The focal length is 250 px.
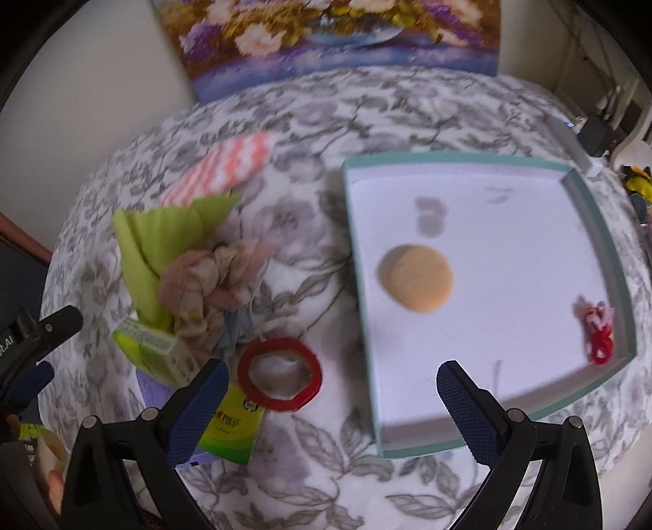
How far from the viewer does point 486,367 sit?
15.3 centimetres

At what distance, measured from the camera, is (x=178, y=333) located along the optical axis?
13.8 cm

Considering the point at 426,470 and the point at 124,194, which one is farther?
the point at 124,194

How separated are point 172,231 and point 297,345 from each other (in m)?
0.128

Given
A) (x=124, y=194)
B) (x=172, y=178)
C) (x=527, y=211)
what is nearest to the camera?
(x=527, y=211)

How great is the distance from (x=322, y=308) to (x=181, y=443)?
14.1 cm

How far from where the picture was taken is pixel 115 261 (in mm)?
251

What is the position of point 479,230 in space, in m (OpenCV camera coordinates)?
(0.129, -0.049, 0.186)

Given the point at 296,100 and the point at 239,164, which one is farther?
the point at 296,100

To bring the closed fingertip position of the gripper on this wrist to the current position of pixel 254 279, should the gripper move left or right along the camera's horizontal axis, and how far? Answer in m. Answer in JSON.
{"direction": "left", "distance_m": 0.054}

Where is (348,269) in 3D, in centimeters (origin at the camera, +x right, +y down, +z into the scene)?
(1.4, -1.4, 19.6)

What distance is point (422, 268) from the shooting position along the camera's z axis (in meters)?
0.168

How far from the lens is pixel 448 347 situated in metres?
0.163

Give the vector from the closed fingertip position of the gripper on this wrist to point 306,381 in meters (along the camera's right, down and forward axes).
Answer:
(-0.019, 0.033, 0.045)

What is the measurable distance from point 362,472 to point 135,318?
0.270 meters

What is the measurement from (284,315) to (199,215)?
9.8 centimetres

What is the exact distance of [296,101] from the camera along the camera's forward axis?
0.288m

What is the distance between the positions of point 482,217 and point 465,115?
0.177m

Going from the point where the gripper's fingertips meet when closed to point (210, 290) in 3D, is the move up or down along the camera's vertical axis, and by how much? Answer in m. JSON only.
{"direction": "up", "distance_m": 0.034}

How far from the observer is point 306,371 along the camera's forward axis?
0.176m

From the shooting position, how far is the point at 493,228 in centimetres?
18.4

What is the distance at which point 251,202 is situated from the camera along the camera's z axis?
0.769 feet

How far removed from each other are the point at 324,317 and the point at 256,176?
173mm

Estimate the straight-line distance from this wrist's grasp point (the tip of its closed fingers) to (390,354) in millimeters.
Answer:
59

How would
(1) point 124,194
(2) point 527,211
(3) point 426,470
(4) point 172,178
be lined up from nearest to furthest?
(3) point 426,470 → (2) point 527,211 → (4) point 172,178 → (1) point 124,194

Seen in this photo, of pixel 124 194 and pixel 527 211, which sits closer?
pixel 527 211

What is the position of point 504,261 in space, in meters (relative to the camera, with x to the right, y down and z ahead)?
(0.147, -0.022, 0.174)
